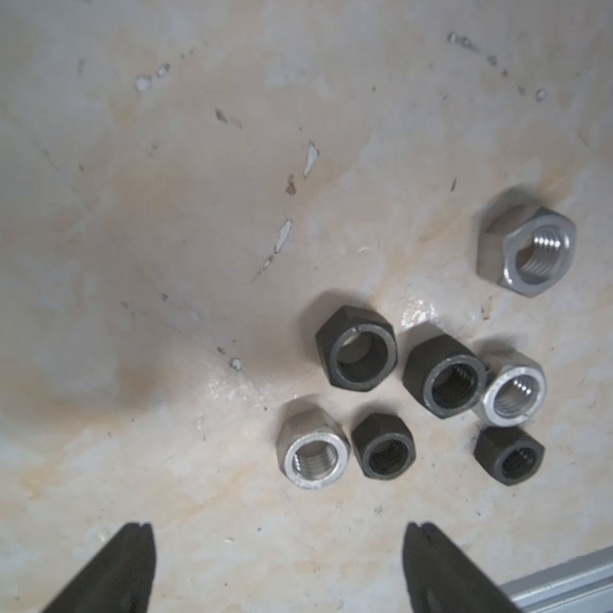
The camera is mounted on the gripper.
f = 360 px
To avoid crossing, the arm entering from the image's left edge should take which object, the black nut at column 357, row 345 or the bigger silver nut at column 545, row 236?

the black nut

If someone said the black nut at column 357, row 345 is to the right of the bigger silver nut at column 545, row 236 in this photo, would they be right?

no

